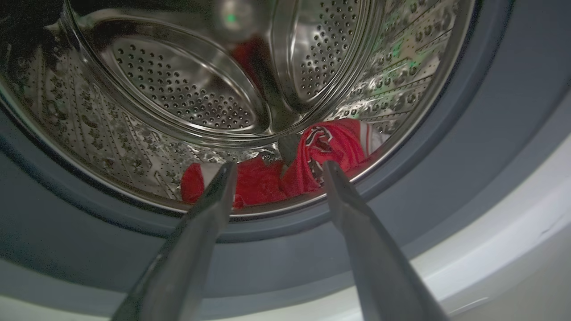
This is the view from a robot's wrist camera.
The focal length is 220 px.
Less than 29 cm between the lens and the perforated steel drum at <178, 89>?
Nope.
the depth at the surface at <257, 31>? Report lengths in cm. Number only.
41.7
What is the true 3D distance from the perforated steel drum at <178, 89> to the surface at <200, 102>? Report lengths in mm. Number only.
48
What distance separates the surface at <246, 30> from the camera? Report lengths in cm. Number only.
41.2
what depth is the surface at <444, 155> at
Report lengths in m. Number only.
0.171
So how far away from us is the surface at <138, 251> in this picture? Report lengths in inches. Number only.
6.3
